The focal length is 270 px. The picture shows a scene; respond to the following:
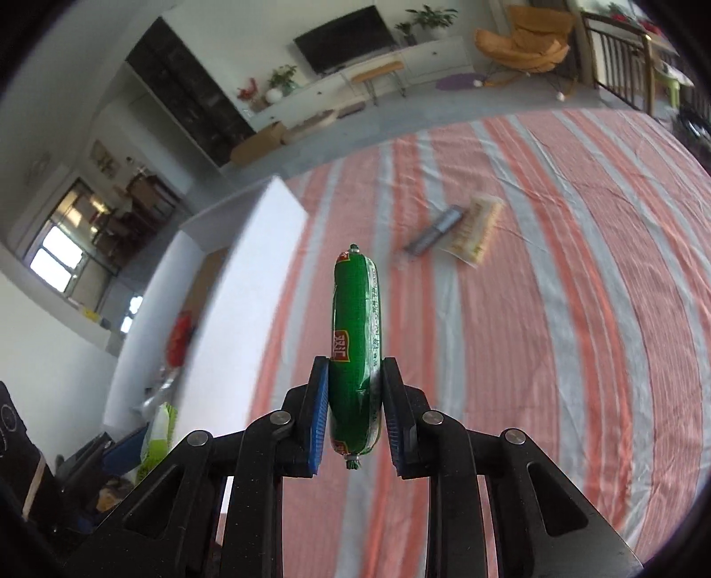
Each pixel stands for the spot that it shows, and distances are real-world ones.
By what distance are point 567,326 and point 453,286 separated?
128 mm

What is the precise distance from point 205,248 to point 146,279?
2884mm

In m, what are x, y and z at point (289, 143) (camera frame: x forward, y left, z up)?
(2.399, 0.616, 1.502)

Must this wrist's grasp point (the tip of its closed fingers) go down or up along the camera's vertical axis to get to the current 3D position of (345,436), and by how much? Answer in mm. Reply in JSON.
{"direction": "down", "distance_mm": 21}

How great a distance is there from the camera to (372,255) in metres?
0.352

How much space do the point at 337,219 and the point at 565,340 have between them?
1.186 feet

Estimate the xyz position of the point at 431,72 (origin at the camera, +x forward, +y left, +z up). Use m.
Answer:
(1.826, -0.731, 2.031)

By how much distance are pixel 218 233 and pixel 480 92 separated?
2.063 meters

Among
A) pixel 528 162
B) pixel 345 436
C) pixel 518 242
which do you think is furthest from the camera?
pixel 528 162

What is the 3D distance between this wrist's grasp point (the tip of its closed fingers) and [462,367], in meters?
0.145

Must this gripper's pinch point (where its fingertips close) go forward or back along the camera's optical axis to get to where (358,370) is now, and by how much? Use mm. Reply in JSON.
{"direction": "back", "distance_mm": 22}

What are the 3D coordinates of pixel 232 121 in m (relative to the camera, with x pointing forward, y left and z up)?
(2.499, 1.379, 1.998)

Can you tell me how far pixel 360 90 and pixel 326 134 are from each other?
2.100ft

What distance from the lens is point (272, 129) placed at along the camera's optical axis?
2.328 m

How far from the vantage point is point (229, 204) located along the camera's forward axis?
1.478 feet

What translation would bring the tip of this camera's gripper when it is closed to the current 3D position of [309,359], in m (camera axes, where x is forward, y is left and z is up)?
(0.181, 0.051, -0.041)

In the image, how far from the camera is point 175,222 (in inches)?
119.68

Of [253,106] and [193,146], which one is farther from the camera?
[193,146]

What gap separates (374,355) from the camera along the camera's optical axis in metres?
0.112

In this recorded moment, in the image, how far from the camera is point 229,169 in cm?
298.4

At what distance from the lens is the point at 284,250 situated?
41.2 centimetres

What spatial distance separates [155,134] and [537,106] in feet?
15.821

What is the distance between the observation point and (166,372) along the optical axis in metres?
0.394

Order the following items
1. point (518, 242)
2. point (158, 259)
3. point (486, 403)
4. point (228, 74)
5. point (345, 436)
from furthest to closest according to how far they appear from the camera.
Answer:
1. point (158, 259)
2. point (228, 74)
3. point (518, 242)
4. point (486, 403)
5. point (345, 436)

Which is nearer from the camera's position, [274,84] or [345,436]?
[345,436]

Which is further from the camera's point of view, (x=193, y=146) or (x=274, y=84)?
(x=193, y=146)

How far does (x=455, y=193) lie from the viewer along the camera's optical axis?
1.134 feet
